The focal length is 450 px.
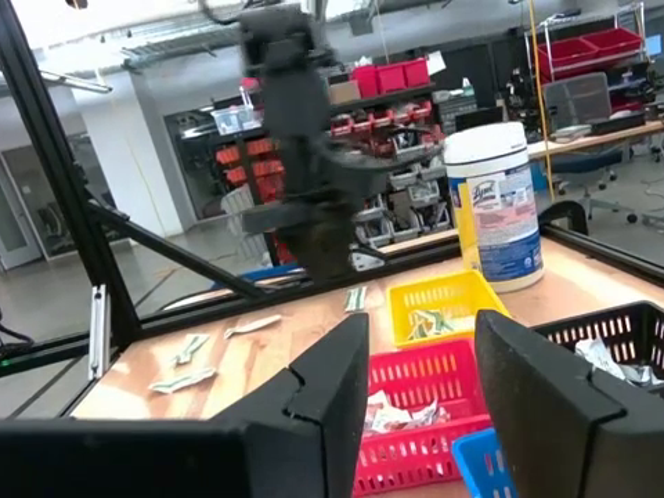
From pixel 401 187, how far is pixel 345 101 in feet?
1.660

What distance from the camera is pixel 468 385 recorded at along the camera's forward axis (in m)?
0.380

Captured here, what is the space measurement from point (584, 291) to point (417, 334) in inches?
8.42

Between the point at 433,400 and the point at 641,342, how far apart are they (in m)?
0.183

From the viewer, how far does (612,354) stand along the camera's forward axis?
359 mm

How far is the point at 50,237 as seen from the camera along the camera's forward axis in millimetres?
4880

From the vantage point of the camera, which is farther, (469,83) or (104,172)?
(104,172)

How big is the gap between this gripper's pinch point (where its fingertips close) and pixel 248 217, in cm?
32.5

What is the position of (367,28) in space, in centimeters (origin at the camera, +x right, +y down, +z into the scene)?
(34.0, -207.9, 422.2)

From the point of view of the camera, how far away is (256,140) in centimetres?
259.7

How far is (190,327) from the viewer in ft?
2.519

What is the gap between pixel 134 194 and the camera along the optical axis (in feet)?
15.747

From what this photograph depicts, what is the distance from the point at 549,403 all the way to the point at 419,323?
457 millimetres

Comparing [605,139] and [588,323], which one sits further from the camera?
[605,139]

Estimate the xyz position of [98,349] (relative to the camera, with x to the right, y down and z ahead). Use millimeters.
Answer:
(-338, 147, 688)

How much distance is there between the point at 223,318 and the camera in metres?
0.761

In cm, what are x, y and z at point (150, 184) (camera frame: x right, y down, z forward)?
(-184.3, -65.7, 479.4)

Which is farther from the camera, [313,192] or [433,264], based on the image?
[433,264]

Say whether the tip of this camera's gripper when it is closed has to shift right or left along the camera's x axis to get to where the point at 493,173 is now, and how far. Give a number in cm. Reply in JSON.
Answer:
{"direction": "right", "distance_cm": 17.5}

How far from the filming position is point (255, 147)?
2.614 m

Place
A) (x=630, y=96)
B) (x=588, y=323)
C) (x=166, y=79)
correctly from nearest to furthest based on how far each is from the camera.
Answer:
1. (x=588, y=323)
2. (x=630, y=96)
3. (x=166, y=79)

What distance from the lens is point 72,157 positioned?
0.722 meters

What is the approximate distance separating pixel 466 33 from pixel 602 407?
4795mm

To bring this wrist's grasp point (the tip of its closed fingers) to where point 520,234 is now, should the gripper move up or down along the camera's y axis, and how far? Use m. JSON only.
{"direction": "up", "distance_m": 0.038}

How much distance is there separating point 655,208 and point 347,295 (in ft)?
10.350

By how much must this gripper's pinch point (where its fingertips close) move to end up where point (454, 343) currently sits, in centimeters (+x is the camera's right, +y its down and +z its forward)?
(8.5, 6.3, 27.2)

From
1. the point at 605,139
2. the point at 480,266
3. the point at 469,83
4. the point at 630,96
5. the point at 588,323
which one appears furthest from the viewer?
the point at 469,83
